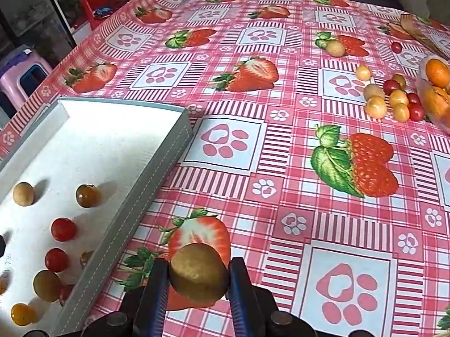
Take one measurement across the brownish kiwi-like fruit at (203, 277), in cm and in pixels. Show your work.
True size ≈ 2.7 cm
Edge pixels: (177, 251), (222, 296)
Size in the image = √((222 - 177)² + (296 - 251)²) = 64 px
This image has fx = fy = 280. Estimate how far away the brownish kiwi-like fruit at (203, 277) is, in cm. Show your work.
Depth = focal length × true size / size in the image = 280 × 2.7 / 64 = 11.8 cm
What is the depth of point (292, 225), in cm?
20.0
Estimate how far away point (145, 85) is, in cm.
35.6
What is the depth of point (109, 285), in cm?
20.4
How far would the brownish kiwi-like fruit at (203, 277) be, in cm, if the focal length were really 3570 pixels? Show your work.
Depth = focal length × true size / size in the image = 3570 × 2.7 / 64 = 150.6 cm
